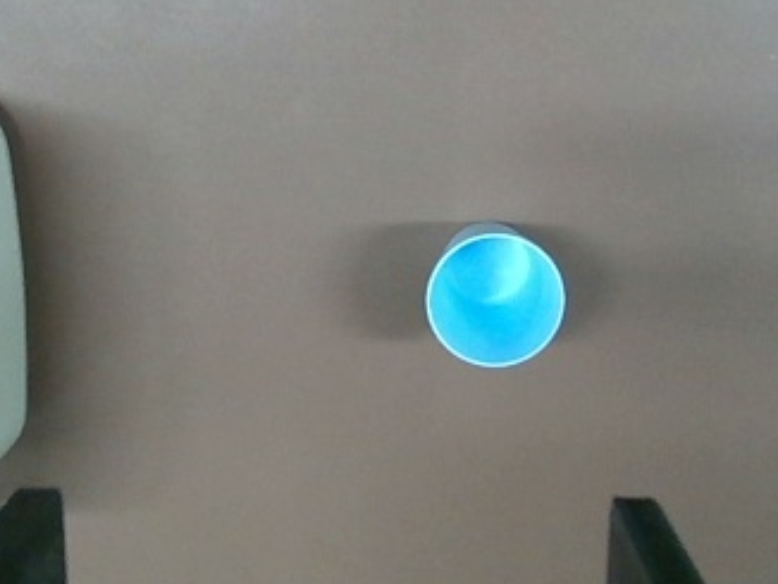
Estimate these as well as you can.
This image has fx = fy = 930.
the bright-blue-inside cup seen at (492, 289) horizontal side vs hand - Right.
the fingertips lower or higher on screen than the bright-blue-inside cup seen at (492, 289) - Lower.
